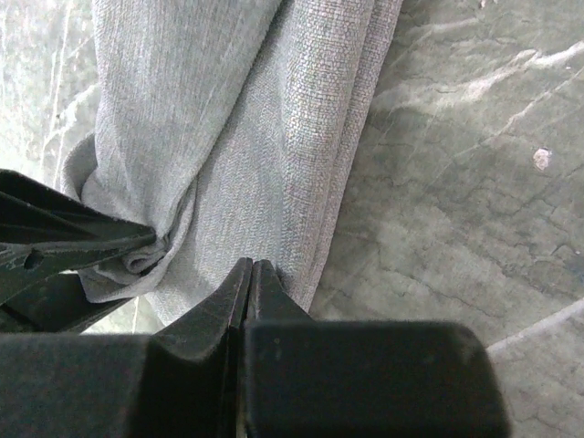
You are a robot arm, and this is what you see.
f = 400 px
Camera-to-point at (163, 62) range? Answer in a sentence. The point at (163, 62) lies at roughly 159 mm from the camera.
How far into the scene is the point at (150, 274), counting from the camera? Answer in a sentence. From where the picture was taken, the point at (150, 274) is about 202 mm away.
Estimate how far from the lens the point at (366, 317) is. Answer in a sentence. The point at (366, 317) is at a depth of 145 mm.
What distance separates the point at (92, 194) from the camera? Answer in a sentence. The distance from the camera to the point at (92, 194) is 223 mm.
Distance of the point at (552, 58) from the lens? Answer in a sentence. In this image, the depth of the point at (552, 58) is roughly 98 mm.
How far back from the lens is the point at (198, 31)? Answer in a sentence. The z-distance from the camera to the point at (198, 31) is 149 mm.
